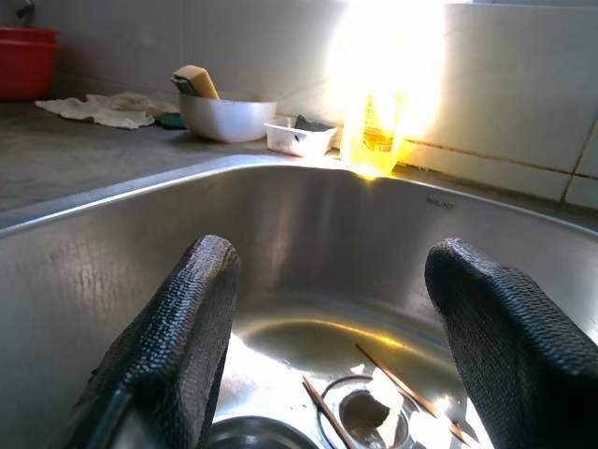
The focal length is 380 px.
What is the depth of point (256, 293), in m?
0.454
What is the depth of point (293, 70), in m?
0.518
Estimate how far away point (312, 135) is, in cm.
44.5
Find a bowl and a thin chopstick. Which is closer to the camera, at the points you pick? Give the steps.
Bowl: at (231, 119), depth ≈ 45.9 cm
Thin chopstick: at (312, 392), depth ≈ 38.5 cm
Compare the depths: 38.5 < 45.9
Closer to the camera: thin chopstick
